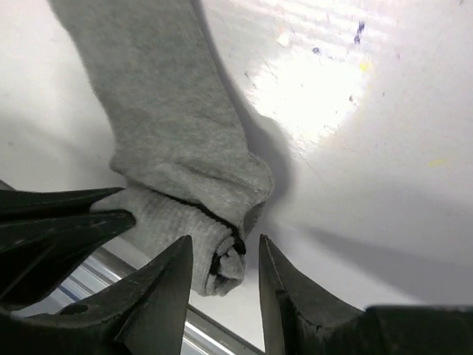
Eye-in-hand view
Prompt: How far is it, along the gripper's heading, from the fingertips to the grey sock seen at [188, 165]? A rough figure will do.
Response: It's 0.04 metres.

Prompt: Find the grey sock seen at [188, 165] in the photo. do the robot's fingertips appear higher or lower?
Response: In the photo, the robot's fingertips appear lower than the grey sock seen at [188, 165].

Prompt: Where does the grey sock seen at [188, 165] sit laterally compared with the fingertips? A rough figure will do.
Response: From here, 0.02 metres to the left.

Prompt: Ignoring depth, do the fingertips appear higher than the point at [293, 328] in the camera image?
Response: Yes.

